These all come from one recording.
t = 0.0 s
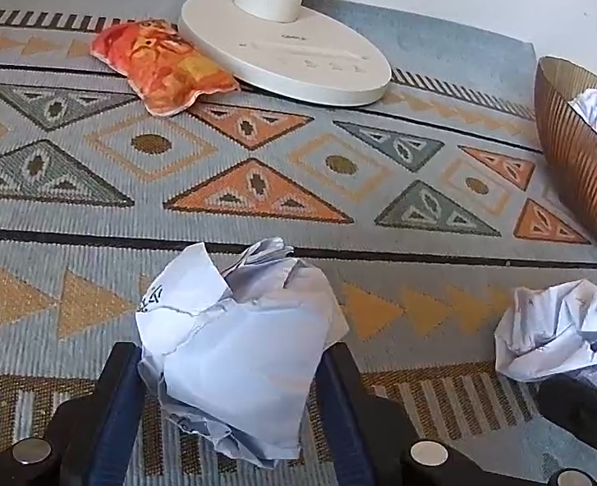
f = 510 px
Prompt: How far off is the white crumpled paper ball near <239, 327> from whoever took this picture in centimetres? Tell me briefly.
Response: Maybe 11.2 centimeters.

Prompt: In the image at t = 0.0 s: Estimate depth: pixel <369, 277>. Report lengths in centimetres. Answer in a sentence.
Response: It's 21.2 centimeters away.

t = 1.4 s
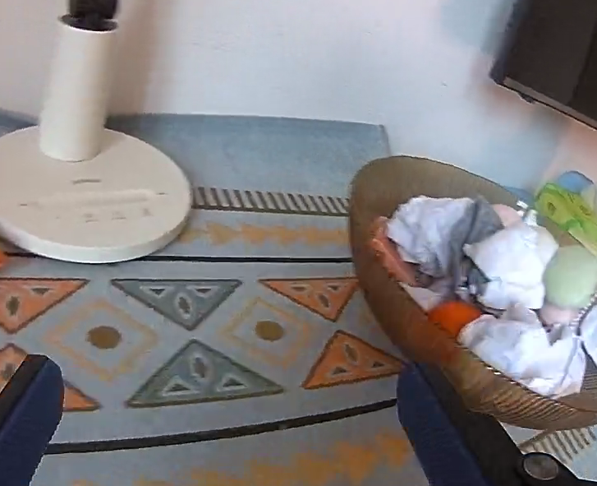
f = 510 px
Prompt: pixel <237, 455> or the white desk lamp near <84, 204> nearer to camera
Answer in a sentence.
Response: Pixel <237, 455> is in front.

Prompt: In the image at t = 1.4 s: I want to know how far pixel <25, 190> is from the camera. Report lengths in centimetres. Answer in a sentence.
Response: I'd say 29.1 centimeters.

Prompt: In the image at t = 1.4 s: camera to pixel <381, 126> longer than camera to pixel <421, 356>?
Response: Yes

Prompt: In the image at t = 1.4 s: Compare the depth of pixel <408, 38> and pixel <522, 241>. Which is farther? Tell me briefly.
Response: Looks like pixel <408, 38>.

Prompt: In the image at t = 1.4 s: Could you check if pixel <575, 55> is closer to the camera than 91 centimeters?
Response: Yes

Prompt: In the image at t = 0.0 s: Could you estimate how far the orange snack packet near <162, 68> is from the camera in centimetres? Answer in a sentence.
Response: The depth is 24.2 centimeters.

